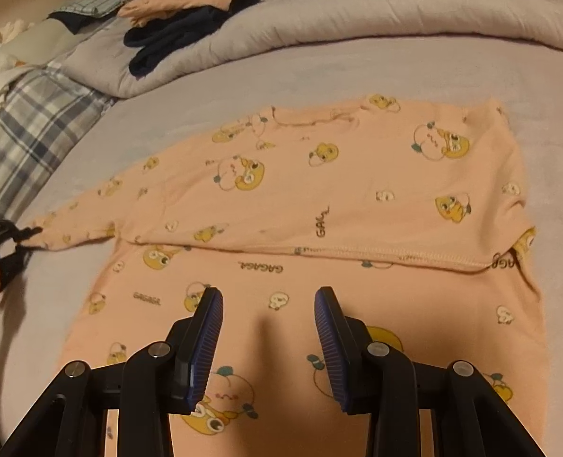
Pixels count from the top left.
Prompt: the point at (215,321) further from lens than the point at (225,118)
Format: JSON
Response: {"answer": false}

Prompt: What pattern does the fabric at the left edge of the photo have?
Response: Plaid checks

Prompt: Is the spot located at (367,15) out past 16 cm from the camera? Format: JSON
Response: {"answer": true}

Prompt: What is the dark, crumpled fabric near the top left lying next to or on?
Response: A puffy grey blanket or cover

Prompt: If I'm looking through this camera, how far away is the point at (238,377)? (Unit: cm) Format: JSON
Response: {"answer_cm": 13.8}

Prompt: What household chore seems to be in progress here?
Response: Folding clothes

